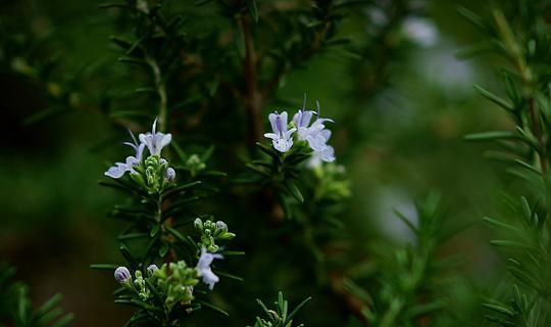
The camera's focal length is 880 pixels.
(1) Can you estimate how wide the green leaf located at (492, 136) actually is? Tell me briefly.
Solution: Close to 0.3 centimetres.
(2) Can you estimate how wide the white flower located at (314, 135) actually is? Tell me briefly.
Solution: Close to 1.4 centimetres.
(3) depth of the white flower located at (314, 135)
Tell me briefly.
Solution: The camera is 31.5 centimetres from the white flower located at (314, 135).
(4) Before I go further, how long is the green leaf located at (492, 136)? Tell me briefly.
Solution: close to 2.1 centimetres
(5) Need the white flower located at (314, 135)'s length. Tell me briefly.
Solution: I'd guess 2.1 centimetres.
